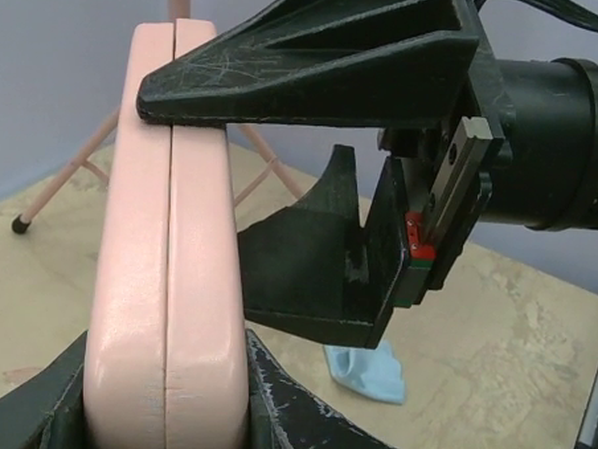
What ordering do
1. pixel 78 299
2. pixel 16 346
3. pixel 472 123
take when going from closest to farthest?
pixel 472 123
pixel 16 346
pixel 78 299

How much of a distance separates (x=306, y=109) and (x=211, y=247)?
0.048m

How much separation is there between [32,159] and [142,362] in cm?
78.2

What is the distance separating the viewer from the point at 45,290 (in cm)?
59.8

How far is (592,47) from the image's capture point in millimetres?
635

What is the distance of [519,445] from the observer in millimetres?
542

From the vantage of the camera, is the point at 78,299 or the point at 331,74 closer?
the point at 331,74

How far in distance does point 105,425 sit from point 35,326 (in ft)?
1.746

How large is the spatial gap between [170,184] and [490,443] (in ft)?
1.652

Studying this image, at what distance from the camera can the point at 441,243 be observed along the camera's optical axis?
7.42 inches

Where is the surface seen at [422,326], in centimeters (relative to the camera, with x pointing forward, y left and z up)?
(64.6, -13.2, -11.2)

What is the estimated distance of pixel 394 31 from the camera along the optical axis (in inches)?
6.07

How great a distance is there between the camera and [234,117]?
0.468ft

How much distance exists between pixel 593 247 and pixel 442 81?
67.9 centimetres

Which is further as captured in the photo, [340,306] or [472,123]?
[340,306]

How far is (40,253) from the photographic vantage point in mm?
644

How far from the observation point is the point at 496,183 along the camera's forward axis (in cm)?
19.3

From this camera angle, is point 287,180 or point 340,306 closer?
point 340,306

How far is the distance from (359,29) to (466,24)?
27 mm

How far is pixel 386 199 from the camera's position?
0.707 feet

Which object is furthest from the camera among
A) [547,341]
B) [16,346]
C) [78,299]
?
[547,341]

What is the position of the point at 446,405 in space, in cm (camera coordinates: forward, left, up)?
(56.4, -13.8, -17.3)

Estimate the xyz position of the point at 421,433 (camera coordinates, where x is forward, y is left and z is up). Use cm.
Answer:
(53.3, -10.9, -19.0)
